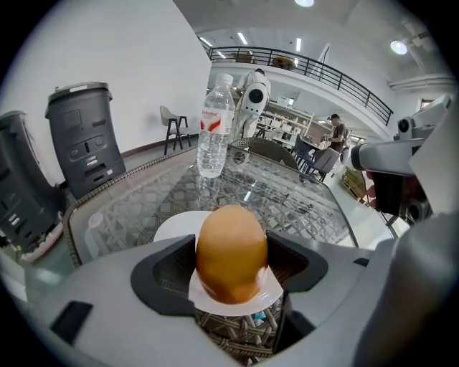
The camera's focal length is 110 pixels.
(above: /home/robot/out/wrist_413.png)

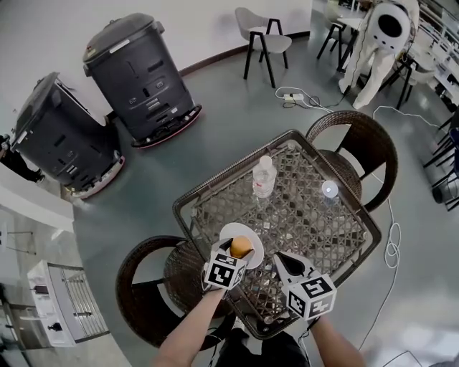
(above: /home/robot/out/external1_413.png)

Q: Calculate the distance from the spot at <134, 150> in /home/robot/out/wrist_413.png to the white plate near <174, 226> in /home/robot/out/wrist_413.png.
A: 204.2 cm
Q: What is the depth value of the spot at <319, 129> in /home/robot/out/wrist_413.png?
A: 496.4 cm
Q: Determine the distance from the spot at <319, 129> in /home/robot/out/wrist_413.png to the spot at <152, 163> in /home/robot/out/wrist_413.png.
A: 791.9 cm
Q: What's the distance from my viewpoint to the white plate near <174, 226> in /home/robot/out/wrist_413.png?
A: 13.1 cm
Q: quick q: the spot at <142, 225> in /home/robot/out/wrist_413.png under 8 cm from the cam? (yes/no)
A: no
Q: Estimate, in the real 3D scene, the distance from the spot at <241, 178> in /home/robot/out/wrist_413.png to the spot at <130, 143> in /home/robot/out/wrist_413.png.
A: 196.2 cm
